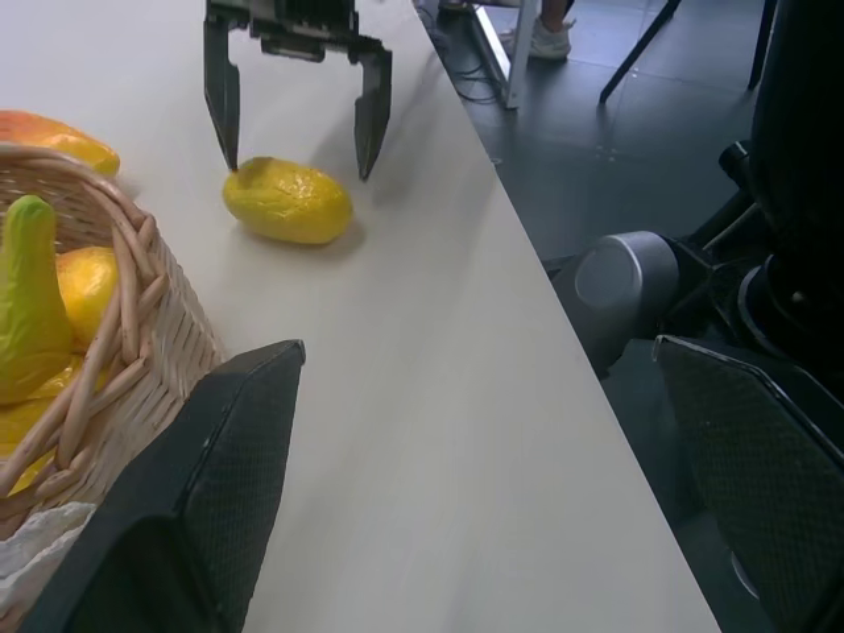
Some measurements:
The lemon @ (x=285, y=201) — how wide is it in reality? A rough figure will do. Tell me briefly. Around 4 centimeters across.
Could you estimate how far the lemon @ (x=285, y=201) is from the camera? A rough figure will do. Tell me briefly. Close to 29 centimeters.
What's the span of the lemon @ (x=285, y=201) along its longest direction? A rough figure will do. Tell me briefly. It comes to about 8 centimeters.
